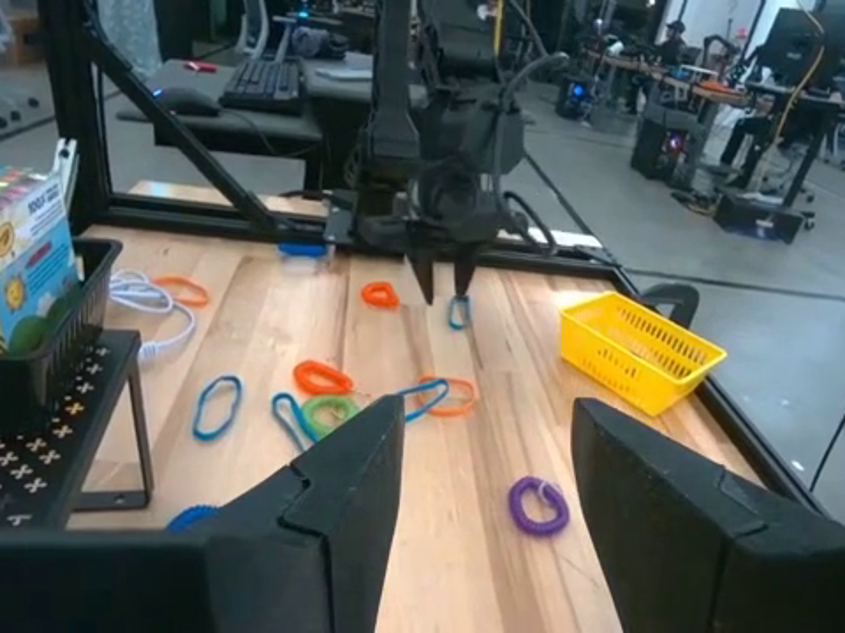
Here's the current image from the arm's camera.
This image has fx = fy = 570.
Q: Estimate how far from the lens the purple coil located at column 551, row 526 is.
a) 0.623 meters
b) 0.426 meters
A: b
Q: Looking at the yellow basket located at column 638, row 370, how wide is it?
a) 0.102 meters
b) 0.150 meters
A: b
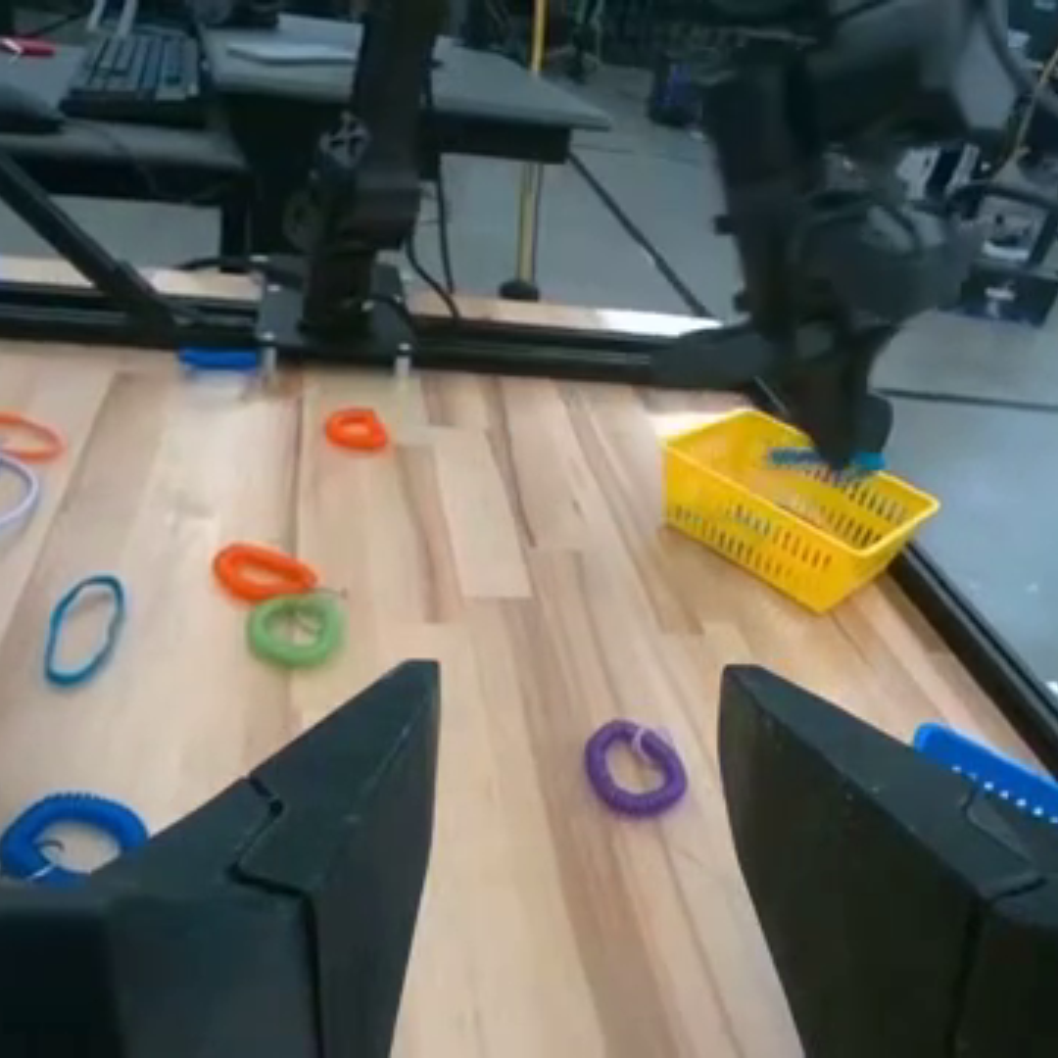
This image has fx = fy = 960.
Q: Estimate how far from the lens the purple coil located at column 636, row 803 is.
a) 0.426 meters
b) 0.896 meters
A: a
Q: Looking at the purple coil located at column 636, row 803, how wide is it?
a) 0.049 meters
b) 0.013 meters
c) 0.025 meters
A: a
